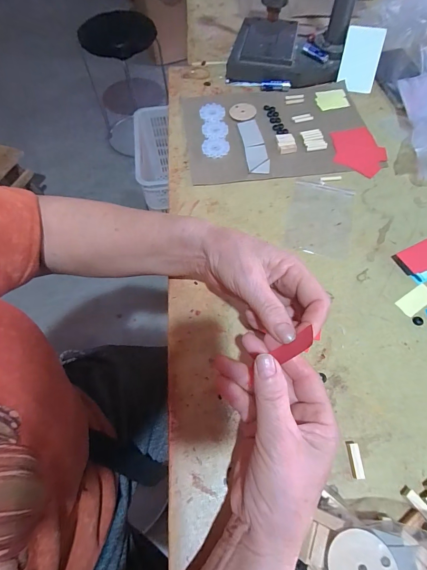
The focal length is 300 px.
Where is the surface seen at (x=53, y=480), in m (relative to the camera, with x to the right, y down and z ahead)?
(-0.140, 0.172, 0.272)

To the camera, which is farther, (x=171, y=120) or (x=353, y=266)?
(x=171, y=120)

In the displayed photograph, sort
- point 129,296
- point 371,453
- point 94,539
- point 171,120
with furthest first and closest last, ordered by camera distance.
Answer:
point 129,296, point 171,120, point 94,539, point 371,453

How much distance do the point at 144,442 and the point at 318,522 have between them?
28.2 cm

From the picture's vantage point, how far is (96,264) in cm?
33.9

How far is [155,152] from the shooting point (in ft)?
4.408

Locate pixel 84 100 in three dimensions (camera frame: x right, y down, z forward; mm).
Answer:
(-691, -999, 1702)

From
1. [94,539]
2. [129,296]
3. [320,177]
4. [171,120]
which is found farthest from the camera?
[129,296]

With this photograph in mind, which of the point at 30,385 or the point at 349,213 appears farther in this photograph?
the point at 349,213

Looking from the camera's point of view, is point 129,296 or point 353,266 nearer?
point 353,266

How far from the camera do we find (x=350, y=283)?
340mm

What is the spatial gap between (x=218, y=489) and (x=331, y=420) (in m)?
0.115

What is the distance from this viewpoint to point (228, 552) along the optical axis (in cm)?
19.2

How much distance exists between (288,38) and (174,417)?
0.641m

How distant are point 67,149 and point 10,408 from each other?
1.904 metres

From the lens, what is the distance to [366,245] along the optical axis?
36.4cm

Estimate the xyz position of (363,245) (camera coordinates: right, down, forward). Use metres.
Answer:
(0.184, -0.048, 0.364)

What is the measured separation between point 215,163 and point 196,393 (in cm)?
31.7

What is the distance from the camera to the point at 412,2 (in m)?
0.521

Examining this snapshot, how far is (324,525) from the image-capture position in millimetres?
213

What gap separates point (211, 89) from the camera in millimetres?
537

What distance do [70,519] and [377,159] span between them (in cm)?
58.6

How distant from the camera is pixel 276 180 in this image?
42.0 cm
